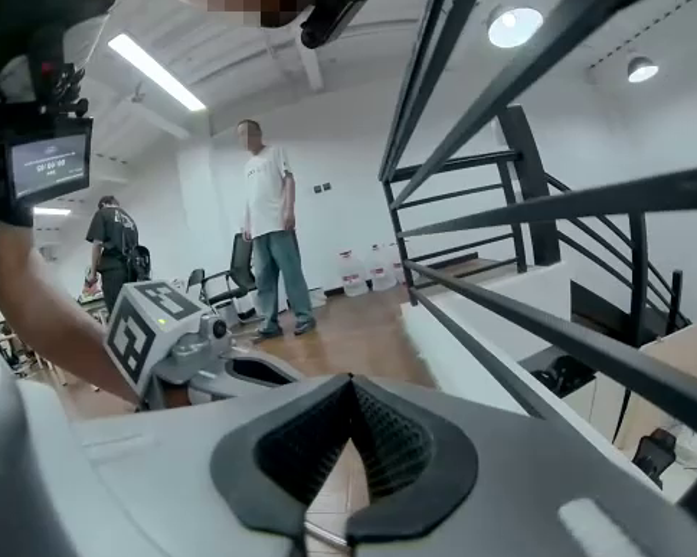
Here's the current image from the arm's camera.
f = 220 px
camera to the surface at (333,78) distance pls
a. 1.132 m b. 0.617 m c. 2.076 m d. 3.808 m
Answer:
c
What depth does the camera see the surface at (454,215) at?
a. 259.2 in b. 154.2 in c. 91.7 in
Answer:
c
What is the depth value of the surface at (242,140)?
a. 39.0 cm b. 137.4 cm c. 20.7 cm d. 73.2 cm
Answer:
b
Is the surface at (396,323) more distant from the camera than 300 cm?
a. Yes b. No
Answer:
b
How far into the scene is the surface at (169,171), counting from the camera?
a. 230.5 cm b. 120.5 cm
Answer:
a
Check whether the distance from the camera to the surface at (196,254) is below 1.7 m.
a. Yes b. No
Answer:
b
